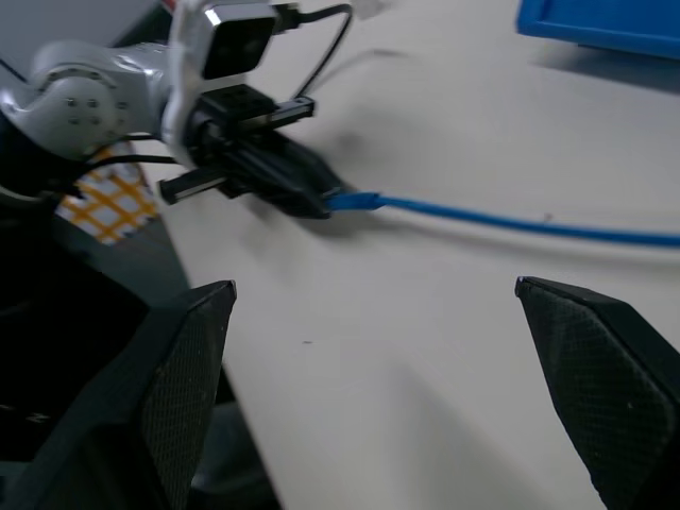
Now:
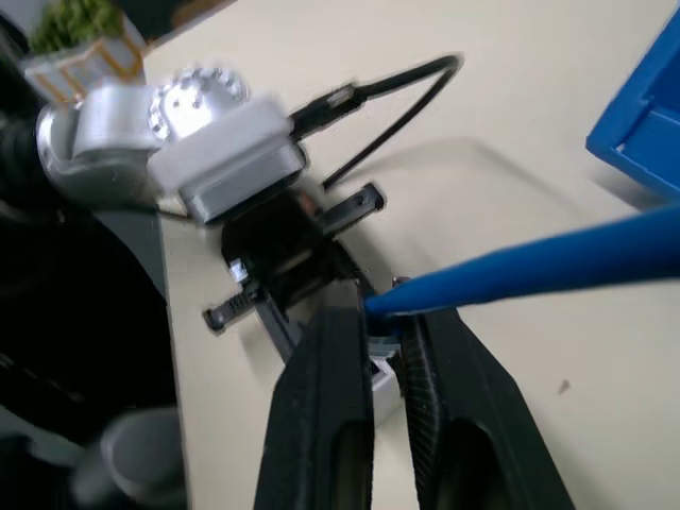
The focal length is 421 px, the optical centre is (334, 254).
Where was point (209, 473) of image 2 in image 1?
[278, 393]
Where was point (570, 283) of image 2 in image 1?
on the gripper
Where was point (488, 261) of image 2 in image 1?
on the gripper
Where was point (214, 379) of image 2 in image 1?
[266, 320]
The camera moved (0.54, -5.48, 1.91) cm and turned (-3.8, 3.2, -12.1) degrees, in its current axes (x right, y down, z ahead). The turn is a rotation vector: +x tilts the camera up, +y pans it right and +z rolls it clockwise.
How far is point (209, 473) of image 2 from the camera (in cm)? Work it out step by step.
Same point in image 1: (278, 393)
Lens distortion: small
With the camera's turn undone = (278, 393) rotated by (3.8, -3.2, 12.1) degrees = (230, 347)
Parallax in y = 347 - 473 = -126 px
Pixels from centre = 347 - 254 = 93 px
Depth = (focal length × move down - pixels from centre × move ahead) / parallax = (421 × (-5.48) - 93 × 1.91) / (-126) = (-2307.08 - 177.63) / (-126) = -2484.71 / (-126) = 19.7 cm
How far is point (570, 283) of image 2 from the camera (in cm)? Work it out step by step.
Same point in image 1: it moves with the camera, so can't triangulate
Depth ≈ 4.6 cm
